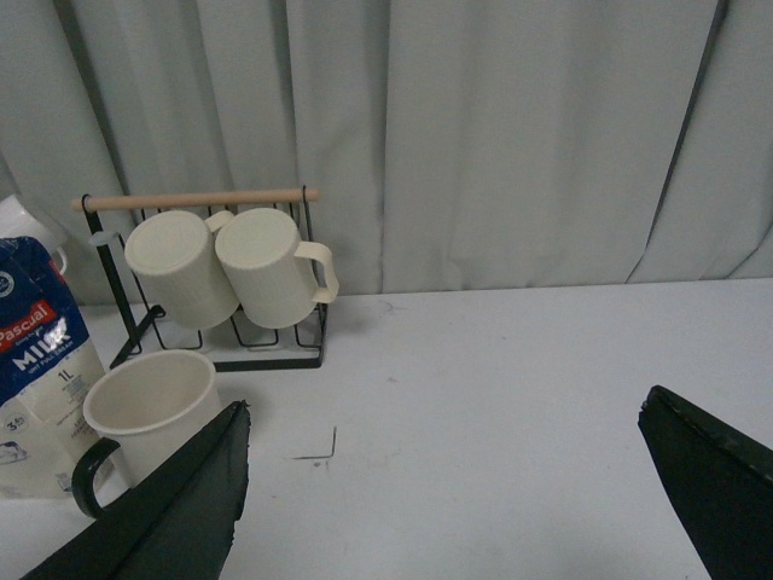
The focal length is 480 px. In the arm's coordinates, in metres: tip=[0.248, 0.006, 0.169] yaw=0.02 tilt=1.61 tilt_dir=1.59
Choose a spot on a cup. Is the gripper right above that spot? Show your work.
Cup: at (170, 248)
Spot straight below the gripper: below the picture
Gap right in the picture: about -0.202 m
Gap up in the picture: about 0.315 m
Picture right, in the arm's axes = (cos(yaw), sin(yaw)) = (cos(0.02), sin(0.02)) = (1.000, 0.020)
Picture up, in the arm's axes = (-sin(yaw), cos(yaw)) = (-0.020, 1.000)
Move = gap right * picture right + gap up * picture up = -0.202 * (1.000, 0.020) + 0.315 * (-0.020, 1.000) = (-0.208, 0.311) m
Goal = tip + move = (0.248, 0.006) + (-0.208, 0.311) = (0.040, 0.317) m
Distance to move = sqrt((-0.208)^2 + 0.311^2) = 0.374 m
Lined up (within 0.02 m)? 0.374 >= 0.02, so no
